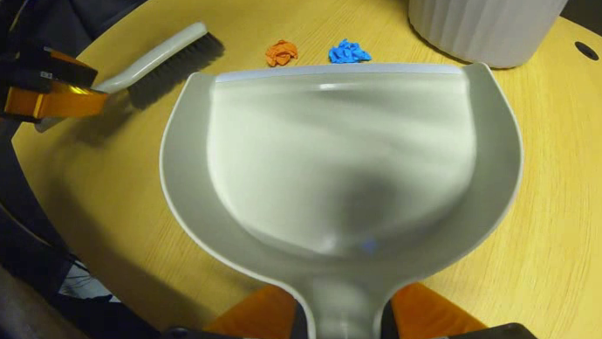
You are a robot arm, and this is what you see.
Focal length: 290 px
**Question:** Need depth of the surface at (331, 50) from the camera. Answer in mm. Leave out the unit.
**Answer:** 274

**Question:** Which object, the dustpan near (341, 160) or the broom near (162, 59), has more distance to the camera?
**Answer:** broom

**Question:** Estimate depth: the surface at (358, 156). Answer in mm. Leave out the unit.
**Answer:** 174

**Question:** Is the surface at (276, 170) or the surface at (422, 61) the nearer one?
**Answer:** surface at (276, 170)

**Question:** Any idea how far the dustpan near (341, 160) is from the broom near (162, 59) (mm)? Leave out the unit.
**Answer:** 242

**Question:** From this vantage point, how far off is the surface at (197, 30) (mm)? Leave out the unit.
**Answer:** 272

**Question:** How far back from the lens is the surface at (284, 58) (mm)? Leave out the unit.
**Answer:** 286

